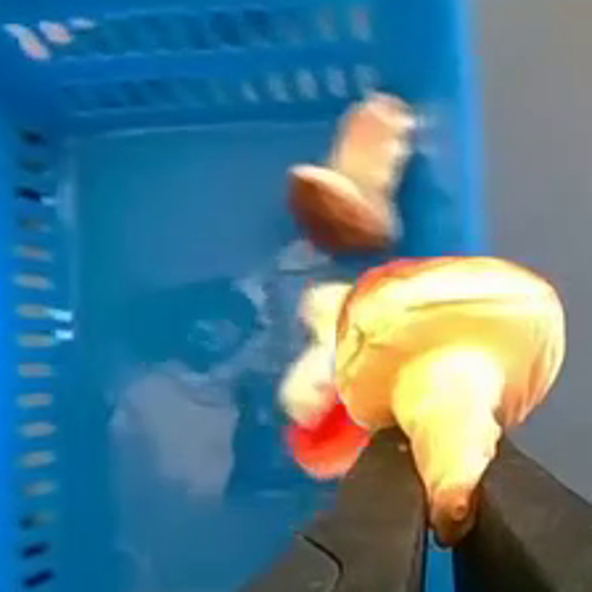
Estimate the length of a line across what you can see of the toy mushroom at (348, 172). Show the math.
Physical size ≈ 3.6 cm
Edge pixels: (335, 253), (360, 104)
Apparent size = sqrt((360 - 335)^2 + (253 - 104)^2) = 151 px
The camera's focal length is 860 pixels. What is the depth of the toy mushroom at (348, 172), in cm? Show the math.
Distance from the camera = focal length * physical size / apparent size = 860 * 3.6 / 151 = 20.5 cm
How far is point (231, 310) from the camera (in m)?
0.22
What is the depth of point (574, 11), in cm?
21.3
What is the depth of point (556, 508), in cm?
8.0
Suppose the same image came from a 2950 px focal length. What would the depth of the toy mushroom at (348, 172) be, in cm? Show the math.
Distance from the camera = focal length * physical size / apparent size = 2950 * 3.6 / 151 = 70.3 cm
